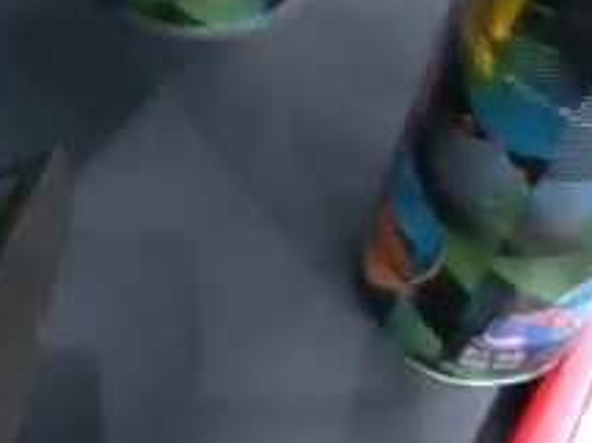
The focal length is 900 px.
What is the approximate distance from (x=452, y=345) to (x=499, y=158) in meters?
0.072

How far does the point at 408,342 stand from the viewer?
0.232 meters

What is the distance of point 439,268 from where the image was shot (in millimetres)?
200

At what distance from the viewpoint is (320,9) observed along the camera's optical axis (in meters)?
0.299

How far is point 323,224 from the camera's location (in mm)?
257

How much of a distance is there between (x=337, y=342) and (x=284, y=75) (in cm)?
9.1

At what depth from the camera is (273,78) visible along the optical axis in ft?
0.928

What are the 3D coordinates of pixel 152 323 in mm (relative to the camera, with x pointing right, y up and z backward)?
(-37, -27, -240)

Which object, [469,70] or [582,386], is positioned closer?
[469,70]

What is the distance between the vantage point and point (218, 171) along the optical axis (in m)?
0.264

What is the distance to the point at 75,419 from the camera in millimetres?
226

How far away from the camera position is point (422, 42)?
0.293 m

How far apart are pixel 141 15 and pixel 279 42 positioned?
4.4 centimetres

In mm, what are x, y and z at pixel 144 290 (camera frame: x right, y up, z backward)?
(-40, -19, -244)

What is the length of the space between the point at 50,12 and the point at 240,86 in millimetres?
67

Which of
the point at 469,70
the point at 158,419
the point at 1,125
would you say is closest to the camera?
the point at 469,70

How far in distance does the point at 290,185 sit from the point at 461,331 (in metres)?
0.074

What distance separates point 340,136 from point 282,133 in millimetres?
17

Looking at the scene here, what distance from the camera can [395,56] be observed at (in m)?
0.289

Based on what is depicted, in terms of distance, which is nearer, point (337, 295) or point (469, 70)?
point (469, 70)

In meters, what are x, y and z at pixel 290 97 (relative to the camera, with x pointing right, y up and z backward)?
(-0.001, 0.038, -0.279)

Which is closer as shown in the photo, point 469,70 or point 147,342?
point 469,70

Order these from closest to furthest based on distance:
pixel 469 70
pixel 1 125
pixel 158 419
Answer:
1. pixel 469 70
2. pixel 158 419
3. pixel 1 125
